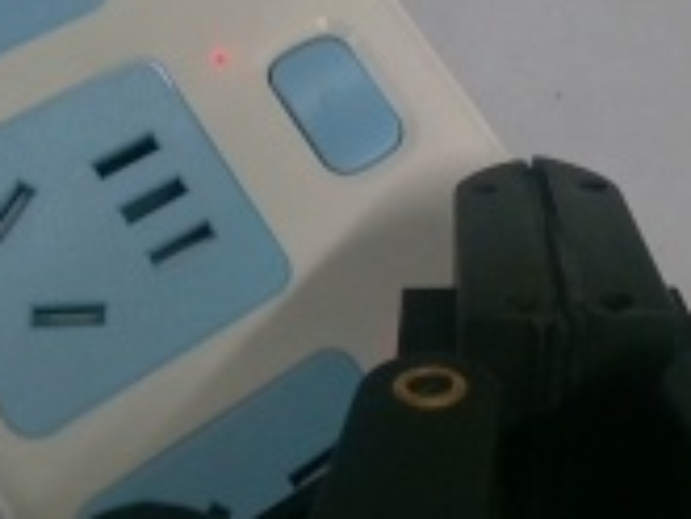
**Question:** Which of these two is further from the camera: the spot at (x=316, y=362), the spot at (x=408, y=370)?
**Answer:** the spot at (x=316, y=362)

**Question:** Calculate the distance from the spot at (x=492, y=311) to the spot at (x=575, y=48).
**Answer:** 9.0 cm

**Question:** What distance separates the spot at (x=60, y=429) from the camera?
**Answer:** 10.3 cm

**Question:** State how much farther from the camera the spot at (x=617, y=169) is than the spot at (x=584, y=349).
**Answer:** 7.3 cm

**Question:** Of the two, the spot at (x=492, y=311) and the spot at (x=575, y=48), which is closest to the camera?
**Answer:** the spot at (x=492, y=311)

